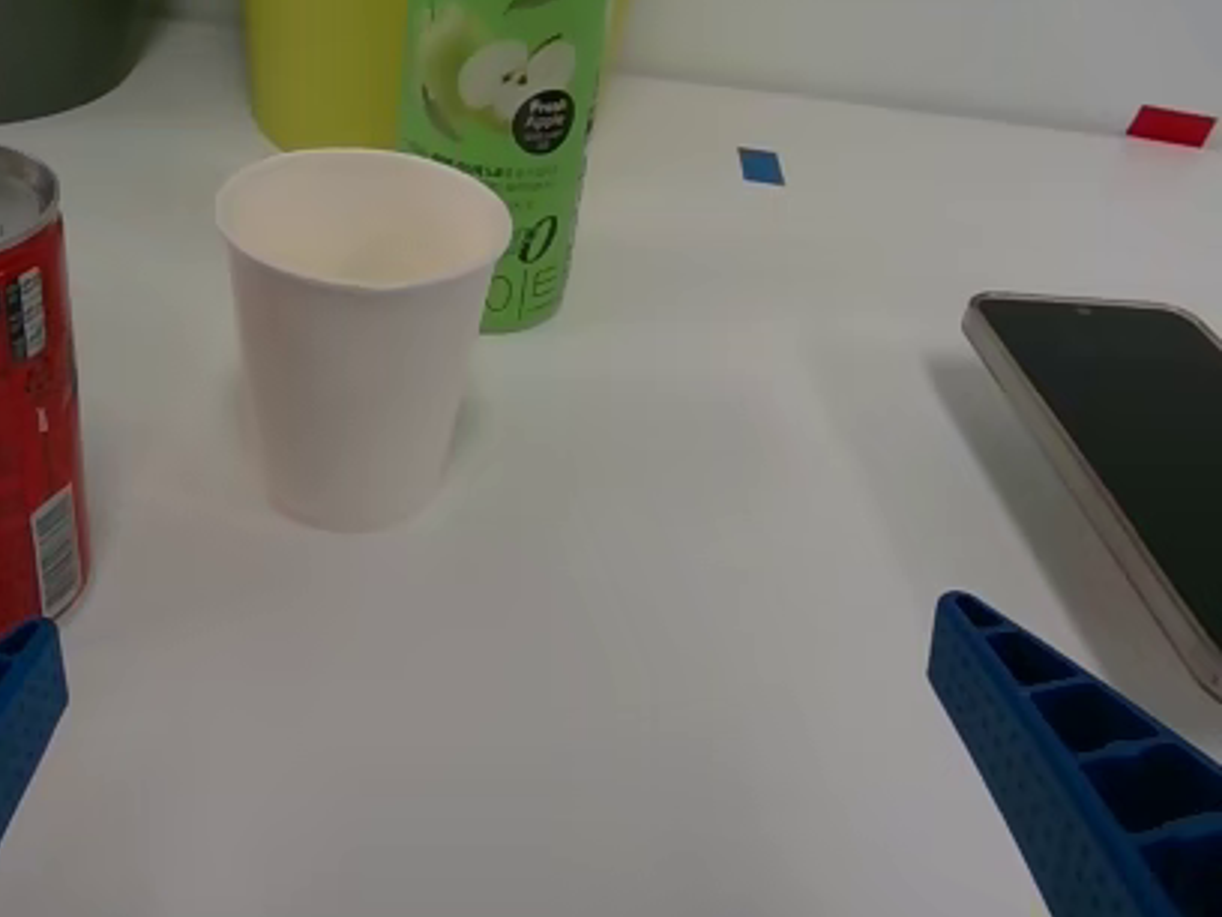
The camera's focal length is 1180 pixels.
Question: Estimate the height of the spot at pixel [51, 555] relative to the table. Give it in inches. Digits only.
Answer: 1.0

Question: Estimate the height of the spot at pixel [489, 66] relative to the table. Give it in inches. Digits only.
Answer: 3.8

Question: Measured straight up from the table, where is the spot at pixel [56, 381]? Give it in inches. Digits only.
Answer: 2.7

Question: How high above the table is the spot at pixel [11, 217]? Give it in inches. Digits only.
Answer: 4.1

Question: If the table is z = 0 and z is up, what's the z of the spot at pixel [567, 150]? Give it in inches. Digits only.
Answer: 2.7

